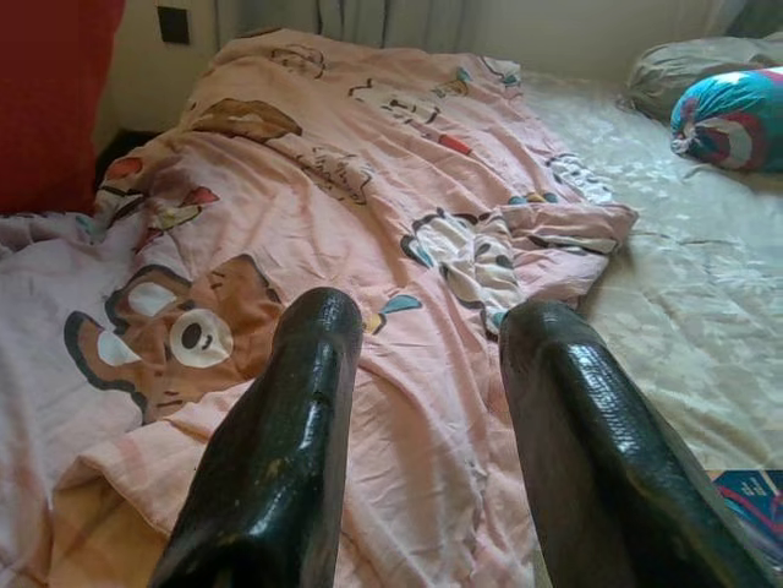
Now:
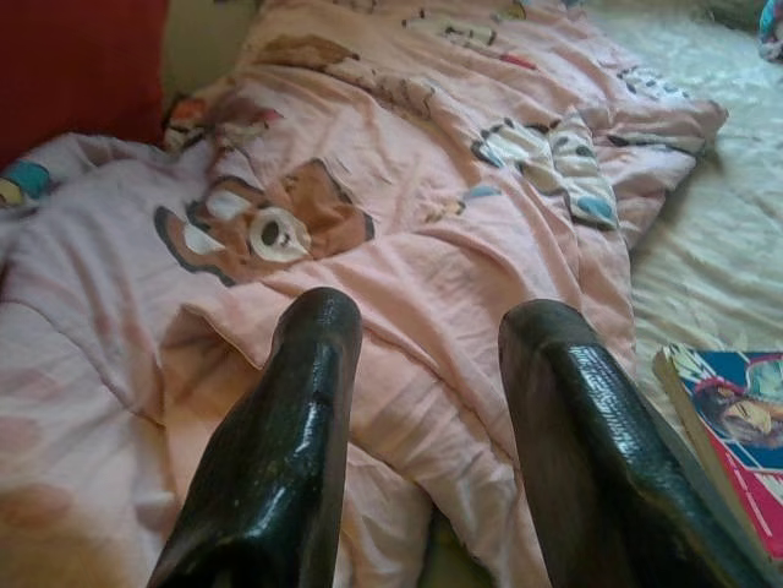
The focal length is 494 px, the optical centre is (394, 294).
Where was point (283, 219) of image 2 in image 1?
[206, 320]
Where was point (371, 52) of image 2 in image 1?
[314, 124]
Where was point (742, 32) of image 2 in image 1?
[657, 122]
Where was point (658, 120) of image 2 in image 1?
[575, 223]
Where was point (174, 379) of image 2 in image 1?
[65, 528]
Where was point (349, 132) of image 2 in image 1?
[283, 219]
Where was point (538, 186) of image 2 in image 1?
[459, 295]
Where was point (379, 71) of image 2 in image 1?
[320, 150]
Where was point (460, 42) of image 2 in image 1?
[403, 117]
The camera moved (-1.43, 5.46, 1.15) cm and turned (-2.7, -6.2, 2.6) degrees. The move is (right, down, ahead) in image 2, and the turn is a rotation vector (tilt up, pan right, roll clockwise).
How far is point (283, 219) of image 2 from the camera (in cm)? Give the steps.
In image 1: (206, 320)
Lens distortion: small
Without the rotation = (206, 320) rotated by (2.7, 6.2, -2.6) degrees = (266, 303)
Shift in y = 303 - 219 = 84 px
Pixels from centre = 303 - 294 = 9 px
Depth = (focal length * move down - pixels from centre * move ahead) / shift = (494 * 5.46 - 9 * 1.15) / 84 = (2697.24 - 10.35) / 84 = 2686.89 / 84 = 32.0 cm
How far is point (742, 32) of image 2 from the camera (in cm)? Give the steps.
In image 1: (657, 122)
Lens distortion: small
Without the rotation = (657, 122) rotated by (2.7, 6.2, -2.6) degrees = (727, 69)
Shift in y = 69 - 32 = 37 px
Pixels from centre = 69 - 294 = -225 px
Depth = (focal length * move down - pixels from centre * move ahead) / shift = (494 * 5.46 - (-225) * 1.15) / 37 = (2697.24 - (-258.75)) / 37 = 2955.99 / 37 = 79.9 cm
